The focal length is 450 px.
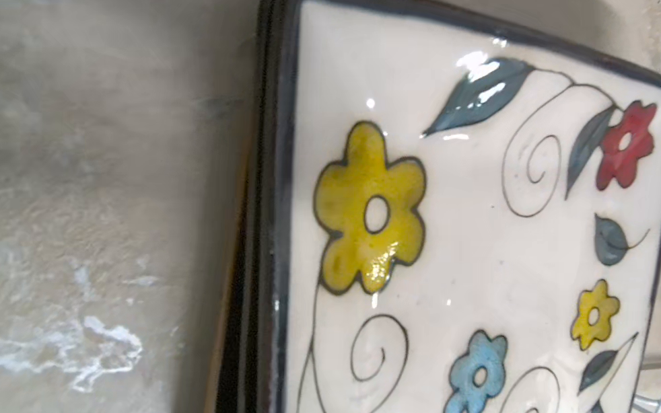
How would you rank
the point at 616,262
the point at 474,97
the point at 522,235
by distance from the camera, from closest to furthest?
the point at 474,97 < the point at 522,235 < the point at 616,262

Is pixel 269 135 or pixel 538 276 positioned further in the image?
pixel 538 276

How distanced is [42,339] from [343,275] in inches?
3.22

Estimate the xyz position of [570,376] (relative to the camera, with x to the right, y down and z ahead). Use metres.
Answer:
(0.121, 0.080, 0.209)

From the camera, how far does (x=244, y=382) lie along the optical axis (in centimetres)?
12.6

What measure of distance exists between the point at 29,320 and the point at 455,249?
0.13 meters

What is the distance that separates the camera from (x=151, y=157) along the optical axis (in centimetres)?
14.0

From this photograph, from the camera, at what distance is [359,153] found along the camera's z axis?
129 millimetres

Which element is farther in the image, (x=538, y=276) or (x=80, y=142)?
(x=538, y=276)

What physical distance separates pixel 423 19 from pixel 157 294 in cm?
11.0

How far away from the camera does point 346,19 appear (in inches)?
4.65

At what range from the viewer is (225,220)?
15.3 centimetres

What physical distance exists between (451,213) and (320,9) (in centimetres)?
7.5

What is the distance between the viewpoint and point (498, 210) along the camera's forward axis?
16.5 cm

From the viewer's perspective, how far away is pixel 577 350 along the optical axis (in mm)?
208

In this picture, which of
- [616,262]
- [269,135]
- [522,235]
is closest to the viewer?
[269,135]

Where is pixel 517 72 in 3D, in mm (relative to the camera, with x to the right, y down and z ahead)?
(66, -44, 150)

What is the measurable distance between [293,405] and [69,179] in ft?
0.27

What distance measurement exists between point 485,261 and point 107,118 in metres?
0.13

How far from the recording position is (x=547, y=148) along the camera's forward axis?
0.17m

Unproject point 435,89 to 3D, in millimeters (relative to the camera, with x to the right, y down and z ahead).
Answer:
(33, -34, 138)

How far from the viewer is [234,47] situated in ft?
0.47

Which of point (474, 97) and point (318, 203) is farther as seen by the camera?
point (474, 97)
